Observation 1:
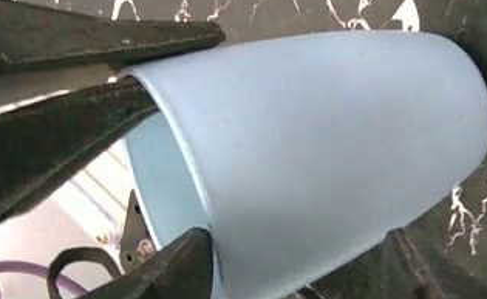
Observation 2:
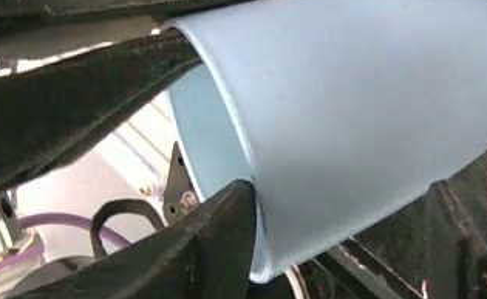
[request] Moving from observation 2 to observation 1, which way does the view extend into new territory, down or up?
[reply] up
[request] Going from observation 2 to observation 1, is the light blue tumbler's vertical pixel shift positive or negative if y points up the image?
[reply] negative
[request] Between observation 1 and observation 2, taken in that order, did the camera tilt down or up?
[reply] down
